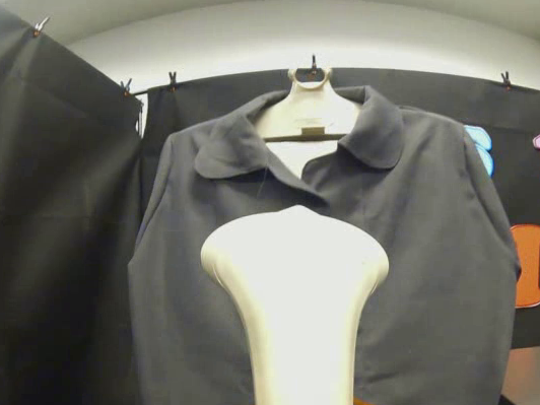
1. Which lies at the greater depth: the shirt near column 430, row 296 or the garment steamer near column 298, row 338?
The shirt.
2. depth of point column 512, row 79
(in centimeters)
115.4 cm.
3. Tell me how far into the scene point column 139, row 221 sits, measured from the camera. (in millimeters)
1166 mm.
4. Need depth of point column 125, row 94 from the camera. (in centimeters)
122.1 cm.
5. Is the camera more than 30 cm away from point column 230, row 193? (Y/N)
Y.
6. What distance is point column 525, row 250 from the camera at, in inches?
35.1 in.
